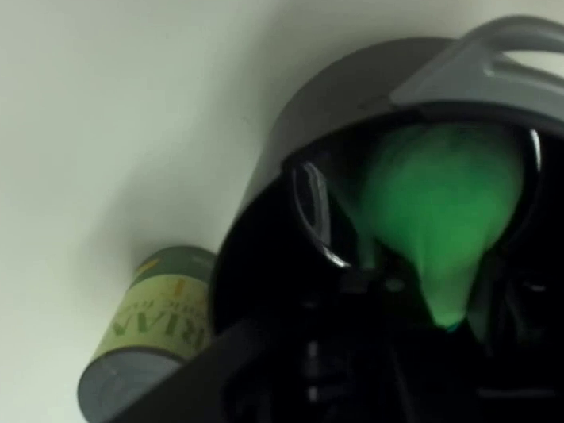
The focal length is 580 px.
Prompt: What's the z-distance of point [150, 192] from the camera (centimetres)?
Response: 22.0 centimetres

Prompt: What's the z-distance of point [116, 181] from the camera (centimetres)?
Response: 21.9 centimetres

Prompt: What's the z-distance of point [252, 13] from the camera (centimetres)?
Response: 18.7 centimetres

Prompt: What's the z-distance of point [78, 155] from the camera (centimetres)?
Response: 21.5 centimetres

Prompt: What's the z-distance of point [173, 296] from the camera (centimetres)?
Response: 20.2 centimetres

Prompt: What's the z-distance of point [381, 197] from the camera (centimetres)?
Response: 14.7 centimetres

